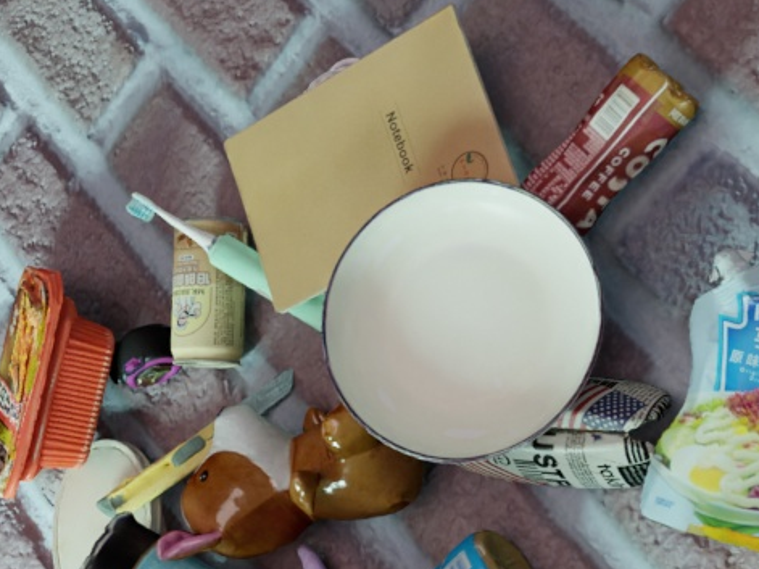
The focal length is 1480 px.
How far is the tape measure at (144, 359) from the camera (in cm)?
121.4
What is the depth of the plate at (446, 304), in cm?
100.0
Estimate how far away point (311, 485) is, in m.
1.03
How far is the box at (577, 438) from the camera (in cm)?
102.1
